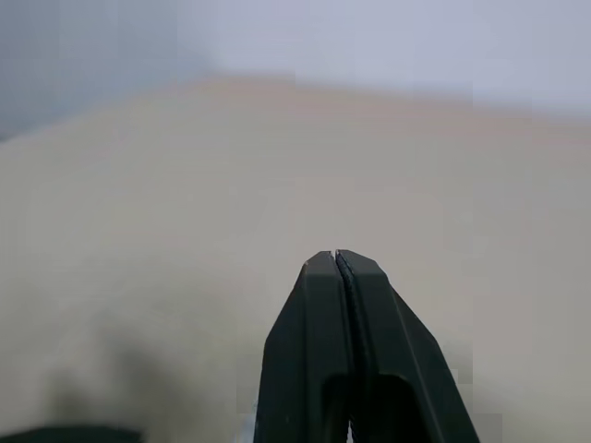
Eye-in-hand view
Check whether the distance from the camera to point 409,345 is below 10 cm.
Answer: Yes
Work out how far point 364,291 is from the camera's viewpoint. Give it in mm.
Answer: 72 mm
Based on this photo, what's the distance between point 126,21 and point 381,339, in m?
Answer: 1.040 m
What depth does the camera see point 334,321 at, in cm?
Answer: 6.6 cm
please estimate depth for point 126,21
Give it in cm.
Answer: 87.1 cm
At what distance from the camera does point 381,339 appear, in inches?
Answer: 2.5 in
